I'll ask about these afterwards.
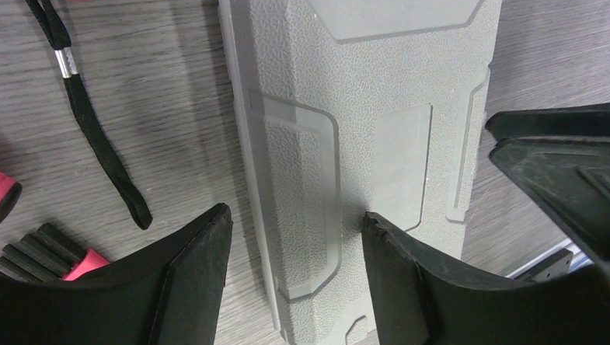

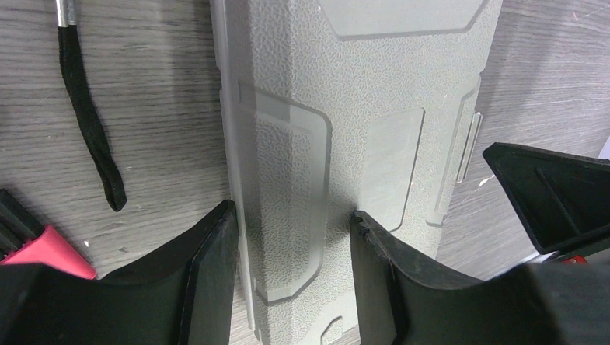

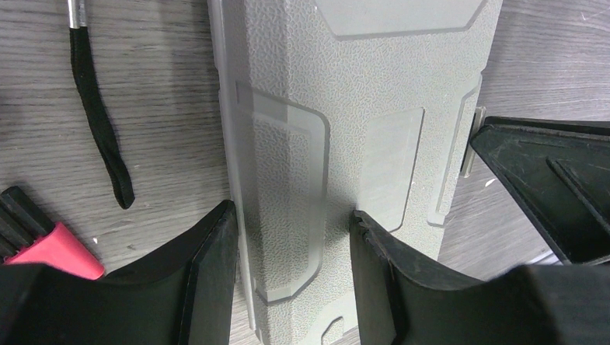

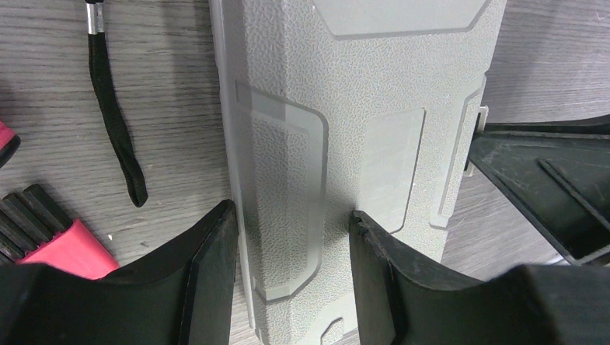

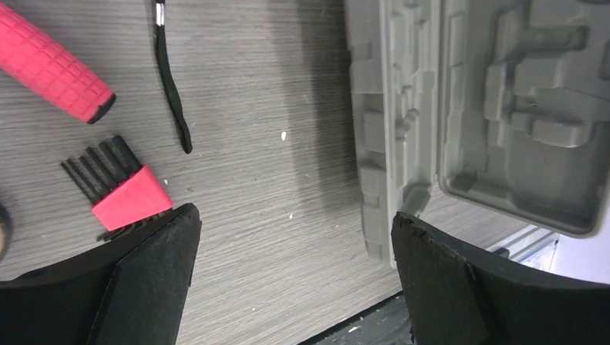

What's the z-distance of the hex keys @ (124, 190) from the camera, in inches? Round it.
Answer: 7
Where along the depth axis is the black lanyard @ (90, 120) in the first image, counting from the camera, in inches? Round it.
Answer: 5
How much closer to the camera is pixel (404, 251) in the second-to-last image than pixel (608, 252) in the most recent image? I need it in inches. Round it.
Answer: 18
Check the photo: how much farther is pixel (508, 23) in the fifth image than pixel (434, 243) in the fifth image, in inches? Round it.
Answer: 5
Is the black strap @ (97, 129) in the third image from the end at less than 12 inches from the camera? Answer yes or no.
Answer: Yes
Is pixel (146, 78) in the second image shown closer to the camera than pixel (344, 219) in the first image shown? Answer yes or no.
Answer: Yes
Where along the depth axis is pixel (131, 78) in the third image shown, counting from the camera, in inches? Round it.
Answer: 5
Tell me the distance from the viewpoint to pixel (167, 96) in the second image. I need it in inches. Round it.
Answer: 5
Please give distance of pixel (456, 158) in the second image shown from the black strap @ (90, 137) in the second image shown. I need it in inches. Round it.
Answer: 6
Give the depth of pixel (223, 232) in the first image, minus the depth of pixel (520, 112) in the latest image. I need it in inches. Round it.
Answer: -4
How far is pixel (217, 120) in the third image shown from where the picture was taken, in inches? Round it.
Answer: 6
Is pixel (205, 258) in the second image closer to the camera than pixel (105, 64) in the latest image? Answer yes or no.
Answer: Yes
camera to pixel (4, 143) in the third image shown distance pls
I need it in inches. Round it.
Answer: 4
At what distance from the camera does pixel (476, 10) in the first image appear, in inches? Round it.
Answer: 5
